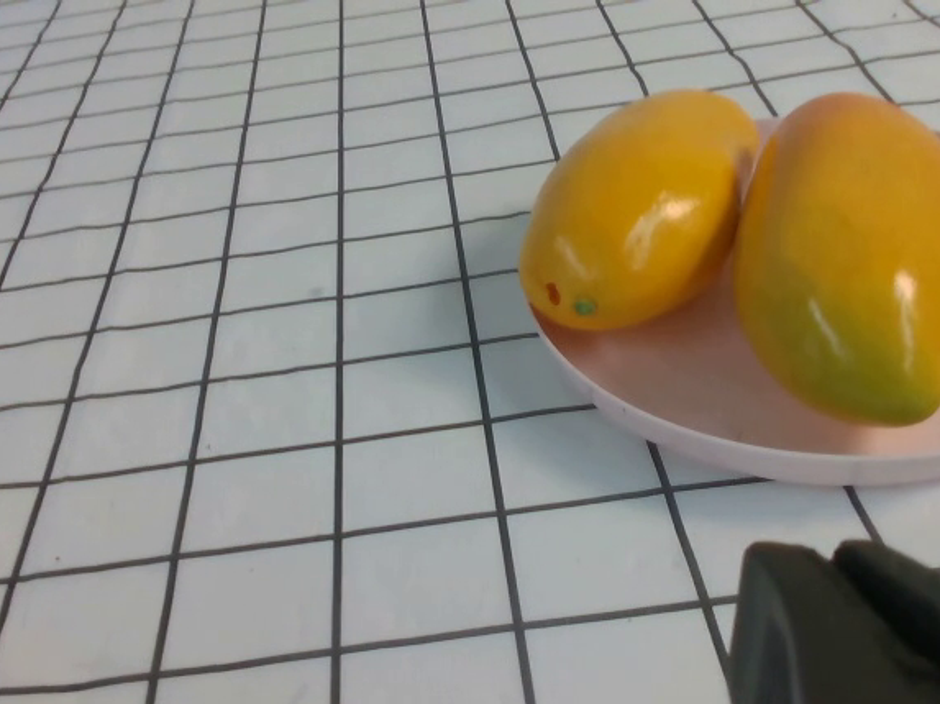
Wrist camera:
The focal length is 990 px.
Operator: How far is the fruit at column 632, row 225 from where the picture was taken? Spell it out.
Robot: thirty centimetres
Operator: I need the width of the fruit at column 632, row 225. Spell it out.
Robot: six centimetres
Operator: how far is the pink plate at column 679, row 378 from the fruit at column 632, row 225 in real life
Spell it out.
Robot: five centimetres
